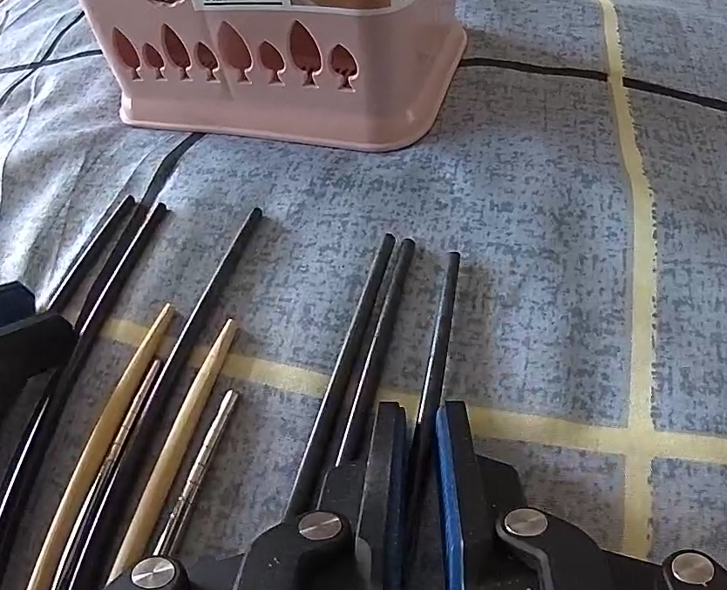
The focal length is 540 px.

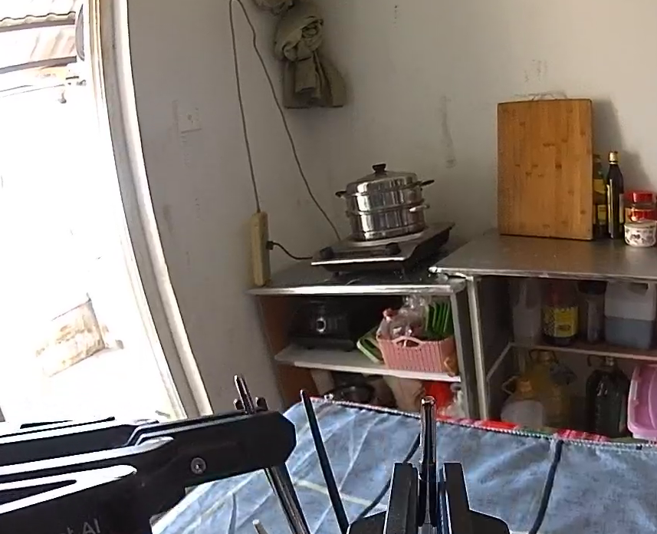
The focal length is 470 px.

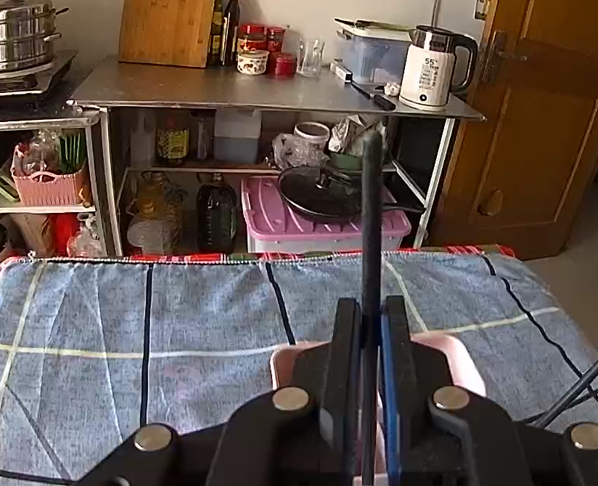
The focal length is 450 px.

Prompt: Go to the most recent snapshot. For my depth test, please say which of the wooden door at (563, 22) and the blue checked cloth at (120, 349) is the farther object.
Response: The wooden door.

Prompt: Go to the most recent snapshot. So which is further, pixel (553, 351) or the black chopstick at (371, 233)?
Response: Pixel (553, 351).

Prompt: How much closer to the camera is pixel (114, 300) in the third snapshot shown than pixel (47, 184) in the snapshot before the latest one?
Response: 2556 millimeters.

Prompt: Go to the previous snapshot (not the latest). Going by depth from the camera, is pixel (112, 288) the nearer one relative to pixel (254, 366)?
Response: Nope.

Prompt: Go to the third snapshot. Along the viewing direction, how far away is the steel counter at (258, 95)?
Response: 1179 millimeters.

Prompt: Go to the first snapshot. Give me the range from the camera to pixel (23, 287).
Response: 158 millimeters.

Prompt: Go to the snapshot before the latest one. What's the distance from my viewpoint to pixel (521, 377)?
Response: 1351 millimeters.

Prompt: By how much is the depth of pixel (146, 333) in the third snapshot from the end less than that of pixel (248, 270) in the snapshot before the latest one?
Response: 1375 millimeters.

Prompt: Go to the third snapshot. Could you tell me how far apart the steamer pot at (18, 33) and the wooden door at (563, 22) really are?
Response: 1724 millimeters.

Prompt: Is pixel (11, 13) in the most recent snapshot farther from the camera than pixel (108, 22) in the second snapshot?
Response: Nope.

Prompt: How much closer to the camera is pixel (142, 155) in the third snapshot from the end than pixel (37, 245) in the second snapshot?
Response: 2962 millimeters.

